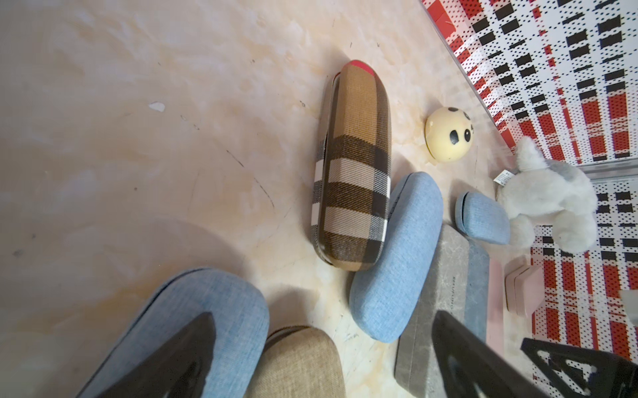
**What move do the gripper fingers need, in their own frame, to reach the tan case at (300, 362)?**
0.5 inches left, 1.9 inches down and 0.4 inches forward to reach the tan case at (300, 362).

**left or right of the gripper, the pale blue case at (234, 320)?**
Confirmed: left.

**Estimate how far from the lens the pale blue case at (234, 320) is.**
The depth is 4.3 inches.

